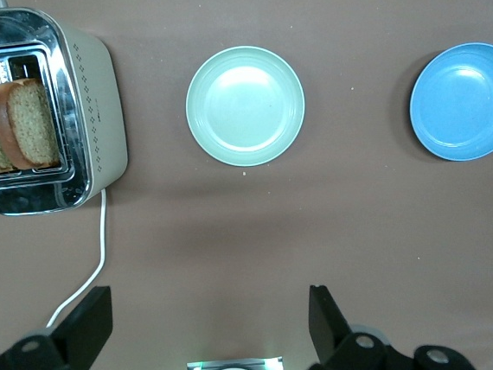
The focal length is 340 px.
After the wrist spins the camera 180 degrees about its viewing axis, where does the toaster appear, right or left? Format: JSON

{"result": "right"}

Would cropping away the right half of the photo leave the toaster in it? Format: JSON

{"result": "yes"}

